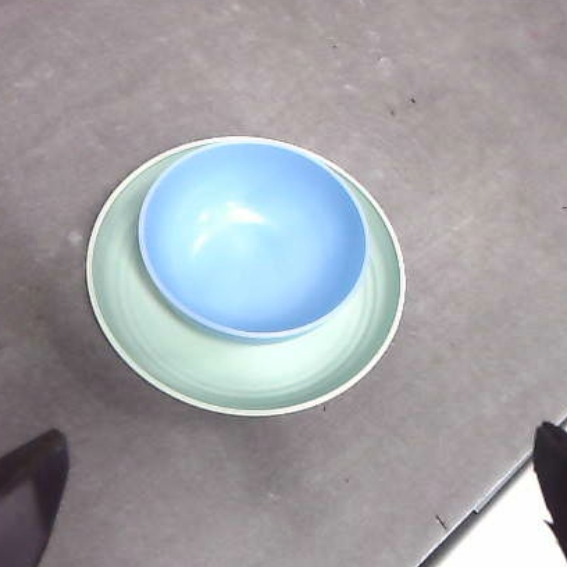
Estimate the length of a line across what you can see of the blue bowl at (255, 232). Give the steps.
Actual size ≈ 13.4 cm
Edges: (187, 156), (319, 321)
Size in the image = sqrt((319 - 187)^2 + (321 - 156)^2) = 211 px
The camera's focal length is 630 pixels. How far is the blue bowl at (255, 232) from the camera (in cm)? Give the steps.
Distance from the camera = focal length * actual size / size in the image = 630 * 13.4 / 211 = 40.0 cm
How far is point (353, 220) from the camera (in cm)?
41.3
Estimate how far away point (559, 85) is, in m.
0.554
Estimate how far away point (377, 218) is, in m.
0.436
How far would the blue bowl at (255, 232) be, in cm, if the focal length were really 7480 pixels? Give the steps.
Distance from the camera = focal length * actual size / size in the image = 7480 * 13.4 / 211 = 475.0 cm
